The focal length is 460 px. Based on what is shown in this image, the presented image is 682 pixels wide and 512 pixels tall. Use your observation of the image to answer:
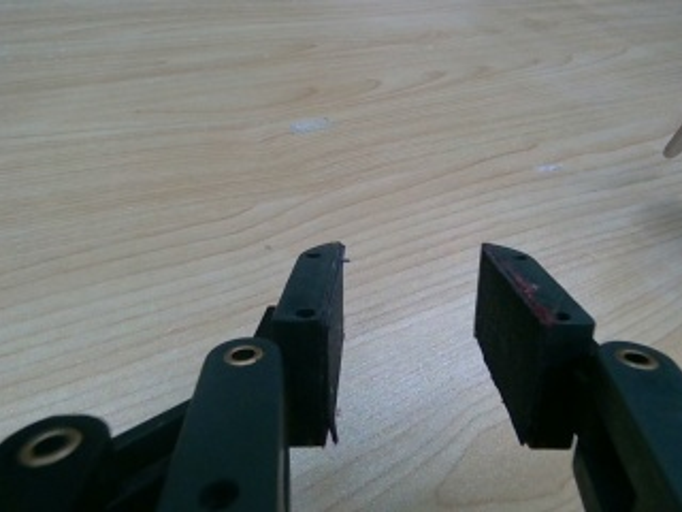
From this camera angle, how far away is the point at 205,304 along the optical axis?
0.160 meters

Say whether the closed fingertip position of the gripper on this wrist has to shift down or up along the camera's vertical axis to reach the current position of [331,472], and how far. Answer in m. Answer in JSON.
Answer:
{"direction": "down", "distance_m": 0.050}

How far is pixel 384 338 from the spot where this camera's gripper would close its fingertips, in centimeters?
4.5

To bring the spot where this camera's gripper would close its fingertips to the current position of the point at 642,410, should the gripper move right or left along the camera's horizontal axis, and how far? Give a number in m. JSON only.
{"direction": "right", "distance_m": 0.022}

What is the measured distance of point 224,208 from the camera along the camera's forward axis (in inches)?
7.67

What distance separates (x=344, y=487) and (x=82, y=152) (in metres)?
0.187

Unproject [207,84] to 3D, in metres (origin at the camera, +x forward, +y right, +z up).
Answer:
(0.270, -0.076, 0.099)

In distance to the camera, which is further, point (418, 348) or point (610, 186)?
point (610, 186)

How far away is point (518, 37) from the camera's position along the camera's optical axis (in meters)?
0.361

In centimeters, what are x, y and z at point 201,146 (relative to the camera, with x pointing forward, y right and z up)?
(22.6, -6.7, 5.3)

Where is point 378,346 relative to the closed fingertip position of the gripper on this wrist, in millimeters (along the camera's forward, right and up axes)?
(38, -4, -22)

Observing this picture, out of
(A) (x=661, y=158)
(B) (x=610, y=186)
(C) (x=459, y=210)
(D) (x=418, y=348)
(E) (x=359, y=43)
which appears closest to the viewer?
(D) (x=418, y=348)

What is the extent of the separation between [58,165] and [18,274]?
65 millimetres

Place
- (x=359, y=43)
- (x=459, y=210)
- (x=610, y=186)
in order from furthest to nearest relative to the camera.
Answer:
(x=359, y=43) > (x=610, y=186) > (x=459, y=210)

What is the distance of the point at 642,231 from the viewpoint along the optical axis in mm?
200

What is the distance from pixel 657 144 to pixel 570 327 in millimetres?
249

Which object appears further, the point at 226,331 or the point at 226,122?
the point at 226,122

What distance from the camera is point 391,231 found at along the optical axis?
0.191 metres

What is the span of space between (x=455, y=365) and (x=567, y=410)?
7.4 cm

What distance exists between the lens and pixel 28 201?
19.1cm

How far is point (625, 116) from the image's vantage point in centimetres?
27.9

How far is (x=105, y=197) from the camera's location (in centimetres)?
19.5

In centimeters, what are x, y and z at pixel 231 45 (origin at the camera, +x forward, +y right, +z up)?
(31.0, -7.2, 13.9)

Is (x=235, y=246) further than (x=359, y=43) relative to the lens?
No

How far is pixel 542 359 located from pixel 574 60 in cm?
34.2

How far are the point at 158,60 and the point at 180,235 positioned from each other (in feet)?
0.527

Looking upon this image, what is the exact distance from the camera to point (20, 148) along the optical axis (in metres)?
0.216
